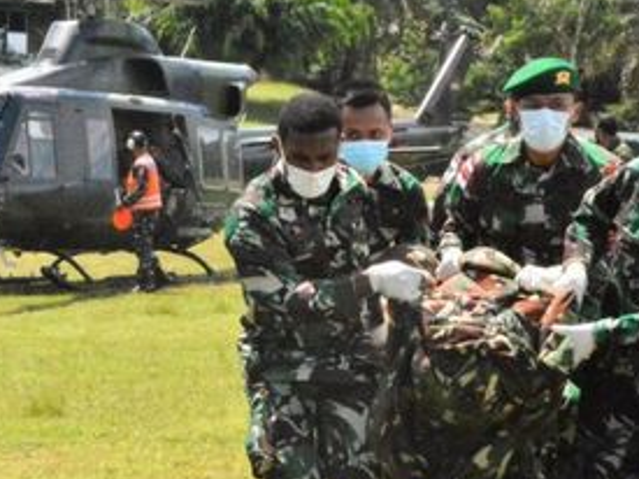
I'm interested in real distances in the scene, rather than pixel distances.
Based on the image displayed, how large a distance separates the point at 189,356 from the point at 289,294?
10.9 m

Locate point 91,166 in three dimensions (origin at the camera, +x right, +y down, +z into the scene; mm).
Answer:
(-2784, -894, 26149)

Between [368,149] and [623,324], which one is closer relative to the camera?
[623,324]

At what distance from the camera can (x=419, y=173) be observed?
113 ft

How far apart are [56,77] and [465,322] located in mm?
19878

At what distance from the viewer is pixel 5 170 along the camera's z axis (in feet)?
82.2

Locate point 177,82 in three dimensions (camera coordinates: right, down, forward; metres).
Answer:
(-1.86, -2.05, 28.03)

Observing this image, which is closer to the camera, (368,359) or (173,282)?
(368,359)

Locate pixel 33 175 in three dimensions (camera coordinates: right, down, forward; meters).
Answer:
(-3.39, -0.76, 25.36)

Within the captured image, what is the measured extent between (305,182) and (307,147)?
135 mm

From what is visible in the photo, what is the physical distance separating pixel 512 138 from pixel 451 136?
25.8 meters

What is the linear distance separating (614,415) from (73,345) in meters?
12.5

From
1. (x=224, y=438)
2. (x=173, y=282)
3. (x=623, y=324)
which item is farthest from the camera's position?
(x=173, y=282)

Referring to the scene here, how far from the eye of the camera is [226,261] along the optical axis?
29738 millimetres

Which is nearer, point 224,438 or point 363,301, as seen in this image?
point 363,301

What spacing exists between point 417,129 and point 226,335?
48.0ft

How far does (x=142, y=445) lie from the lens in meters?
13.3

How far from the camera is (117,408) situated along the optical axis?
15139mm

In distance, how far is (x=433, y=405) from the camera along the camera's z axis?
22.6 ft

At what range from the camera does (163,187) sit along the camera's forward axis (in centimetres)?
2718

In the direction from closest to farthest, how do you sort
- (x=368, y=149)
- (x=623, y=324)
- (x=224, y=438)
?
(x=623, y=324)
(x=368, y=149)
(x=224, y=438)

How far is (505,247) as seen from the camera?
28.8ft

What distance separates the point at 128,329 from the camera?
2083 cm
